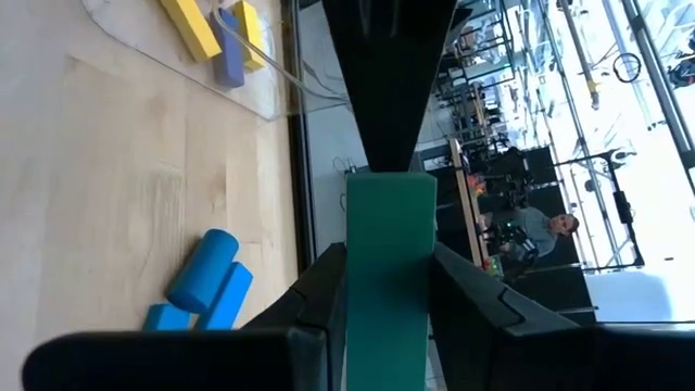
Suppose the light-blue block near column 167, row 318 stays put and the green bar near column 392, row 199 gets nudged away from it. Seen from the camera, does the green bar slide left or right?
right
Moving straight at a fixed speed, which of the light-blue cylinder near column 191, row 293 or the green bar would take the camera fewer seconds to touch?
the green bar
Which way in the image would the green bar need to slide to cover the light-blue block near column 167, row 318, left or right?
left
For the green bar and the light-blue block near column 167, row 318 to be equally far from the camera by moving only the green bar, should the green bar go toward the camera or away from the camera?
away from the camera
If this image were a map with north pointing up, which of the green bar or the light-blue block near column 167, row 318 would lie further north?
the green bar
